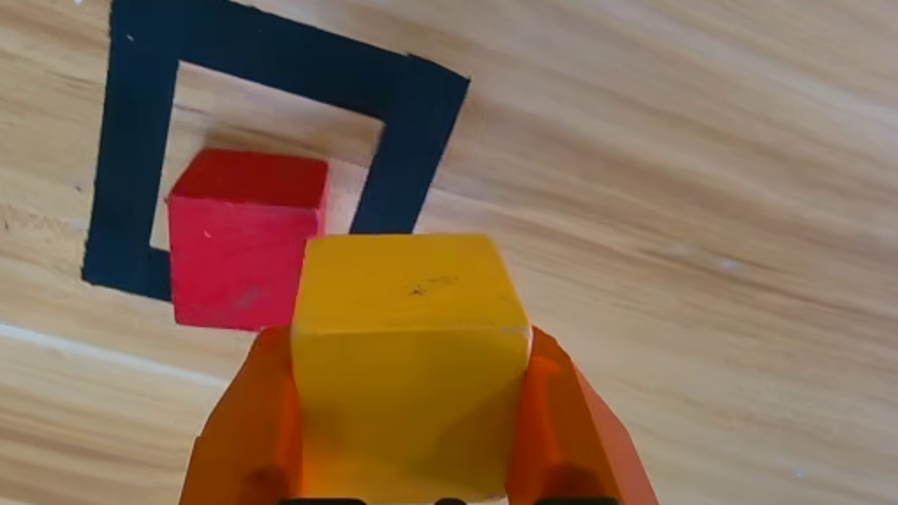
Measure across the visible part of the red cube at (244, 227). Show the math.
True size ~ 5.4 cm
Opposite edges: (237, 327), (250, 151)
Apparent size = sqrt((250 - 237)**2 + (327 - 151)**2) = 176 px
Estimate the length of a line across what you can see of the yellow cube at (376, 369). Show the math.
True size ~ 4.0 cm
Opposite edges: (294, 369), (523, 369)
Apparent size = 523 - 294 = 229 px
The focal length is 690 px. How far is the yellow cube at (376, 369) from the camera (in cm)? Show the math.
Depth = focal length * true size / apparent size = 690 * 4.0 / 229 = 12.1 cm
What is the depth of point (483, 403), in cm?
12.5
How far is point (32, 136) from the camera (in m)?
0.211
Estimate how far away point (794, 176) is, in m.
0.215
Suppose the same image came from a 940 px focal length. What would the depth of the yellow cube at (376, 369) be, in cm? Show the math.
Depth = focal length * true size / apparent size = 940 * 4.0 / 229 = 16.4 cm
